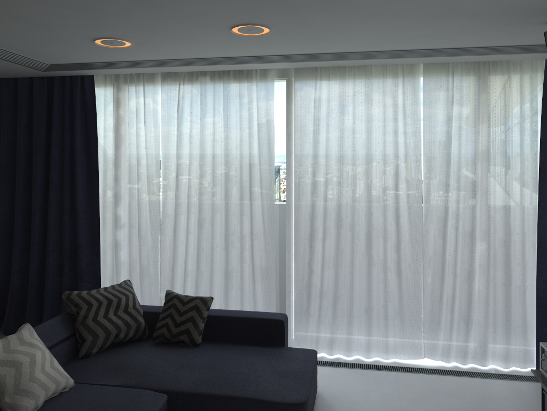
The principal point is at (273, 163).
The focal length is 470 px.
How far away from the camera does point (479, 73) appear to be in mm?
3938

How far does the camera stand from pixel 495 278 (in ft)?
13.0

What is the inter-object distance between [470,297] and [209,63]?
2.94 meters

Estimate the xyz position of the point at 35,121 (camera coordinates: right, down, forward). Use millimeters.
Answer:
(-2332, -412, 4624)

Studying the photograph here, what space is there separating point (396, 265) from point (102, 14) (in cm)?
300

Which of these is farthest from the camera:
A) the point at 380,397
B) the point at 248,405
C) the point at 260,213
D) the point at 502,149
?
the point at 260,213

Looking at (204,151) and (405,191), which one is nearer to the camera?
(405,191)

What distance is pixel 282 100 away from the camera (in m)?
4.42

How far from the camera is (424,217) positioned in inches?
159

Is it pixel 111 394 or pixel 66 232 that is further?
pixel 66 232

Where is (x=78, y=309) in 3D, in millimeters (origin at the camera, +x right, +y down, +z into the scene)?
(-1426, 1070, 3456)

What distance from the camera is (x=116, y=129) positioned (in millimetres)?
4544

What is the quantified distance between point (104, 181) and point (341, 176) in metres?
2.29

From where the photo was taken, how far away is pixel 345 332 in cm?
415

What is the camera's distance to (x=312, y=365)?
10.8 feet

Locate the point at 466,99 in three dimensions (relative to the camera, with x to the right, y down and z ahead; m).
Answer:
(1.65, -0.54, 4.03)

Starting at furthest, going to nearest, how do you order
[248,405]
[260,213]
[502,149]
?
[260,213] → [502,149] → [248,405]

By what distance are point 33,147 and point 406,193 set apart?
3557 mm

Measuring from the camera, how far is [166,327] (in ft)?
11.8

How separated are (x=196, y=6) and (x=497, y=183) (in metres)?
2.89

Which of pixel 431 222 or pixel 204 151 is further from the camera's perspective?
pixel 204 151

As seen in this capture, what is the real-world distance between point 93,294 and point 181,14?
220 cm

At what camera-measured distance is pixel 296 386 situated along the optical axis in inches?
117
